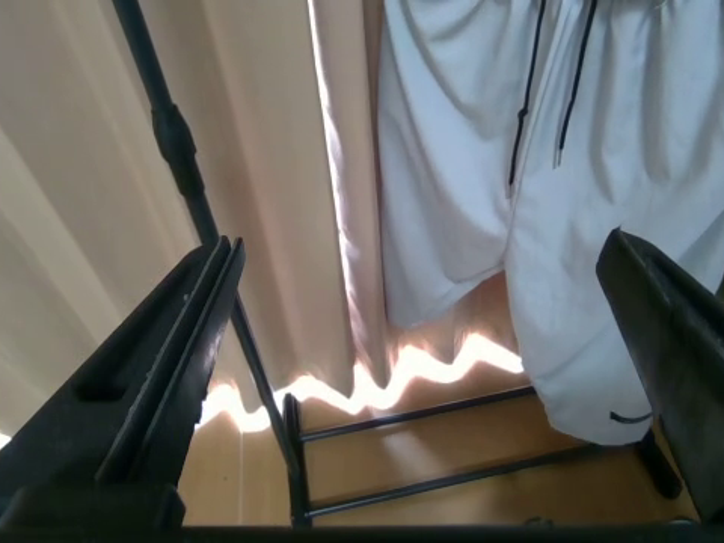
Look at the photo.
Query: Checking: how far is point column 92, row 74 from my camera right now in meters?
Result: 0.559
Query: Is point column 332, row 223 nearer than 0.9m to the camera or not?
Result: yes
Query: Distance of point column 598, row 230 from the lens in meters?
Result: 0.492
